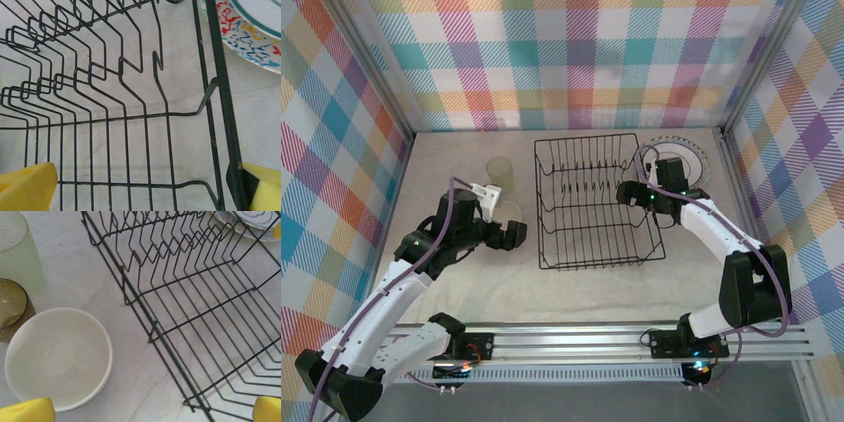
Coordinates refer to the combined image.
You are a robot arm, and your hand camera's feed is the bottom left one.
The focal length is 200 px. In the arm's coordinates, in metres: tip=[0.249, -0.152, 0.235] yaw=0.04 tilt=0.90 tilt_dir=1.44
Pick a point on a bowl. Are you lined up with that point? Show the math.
Bowl: at (59, 358)
Going straight down, the gripper lands at: (120, 419)
Error right in the picture ≈ -0.097 m
Error up in the picture ≈ 0.084 m
Picture right, in the arm's axes = (cos(yaw), sin(yaw)) = (cos(0.04), sin(0.04)) = (0.999, 0.040)
Picture up, in the arm's axes = (-sin(yaw), cos(yaw)) = (-0.040, 0.999)
Move = error right × picture right + error up × picture up = -0.097 × (0.999, 0.040) + 0.084 × (-0.040, 0.999) = (-0.100, 0.080) m
New position = tip + move = (0.249, -0.152) + (-0.100, 0.080) = (0.149, -0.072) m
Length of the move = √((-0.100)² + 0.080²) = 0.128 m
Lined up (within 0.02 m)? 0.128 ≥ 0.02, so no
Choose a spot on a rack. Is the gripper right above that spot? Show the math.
Rack: at (205, 312)
Going straight down, the gripper lands at: (120, 419)
Error right in the picture ≈ 0.151 m
Error up in the picture ≈ 0.189 m
Picture right, in the arm's axes = (cos(yaw), sin(yaw)) = (cos(0.04), sin(0.04)) = (0.999, 0.040)
Picture up, in the arm's axes = (-sin(yaw), cos(yaw)) = (-0.040, 0.999)
Move = error right × picture right + error up × picture up = 0.151 × (0.999, 0.040) + 0.189 × (-0.040, 0.999) = (0.143, 0.195) m
New position = tip + move = (0.249, -0.152) + (0.143, 0.195) = (0.392, 0.043) m
Length of the move = √(0.143² + 0.195²) = 0.242 m
Lined up (within 0.02 m)? 0.242 ≥ 0.02, so no
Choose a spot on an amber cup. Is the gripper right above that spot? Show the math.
Amber cup: at (8, 309)
Going straight down, the gripper lands at: (120, 419)
Error right in the picture ≈ -0.176 m
Error up in the picture ≈ 0.149 m
Picture right, in the arm's axes = (cos(yaw), sin(yaw)) = (cos(0.04), sin(0.04)) = (0.999, 0.040)
Picture up, in the arm's axes = (-sin(yaw), cos(yaw)) = (-0.040, 0.999)
Move = error right × picture right + error up × picture up = -0.176 × (0.999, 0.040) + 0.149 × (-0.040, 0.999) = (-0.182, 0.142) m
New position = tip + move = (0.249, -0.152) + (-0.182, 0.142) = (0.067, -0.010) m
Length of the move = √((-0.182)² + 0.142²) = 0.231 m
Lined up (within 0.02 m)? 0.231 ≥ 0.02, so no
